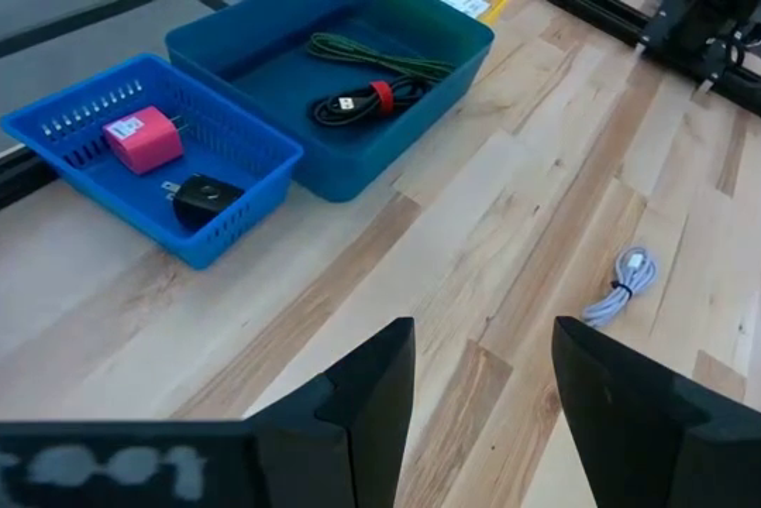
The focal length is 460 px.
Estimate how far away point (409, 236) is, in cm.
38.4
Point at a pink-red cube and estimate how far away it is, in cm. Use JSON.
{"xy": [141, 138], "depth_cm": 32.8}
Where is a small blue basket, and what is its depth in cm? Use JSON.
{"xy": [247, 212], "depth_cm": 31.5}
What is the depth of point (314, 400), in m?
0.066
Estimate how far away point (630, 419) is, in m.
0.071
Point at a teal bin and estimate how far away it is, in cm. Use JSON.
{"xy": [415, 120], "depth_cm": 39.3}
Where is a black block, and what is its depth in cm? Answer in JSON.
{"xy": [205, 198], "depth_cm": 31.5}
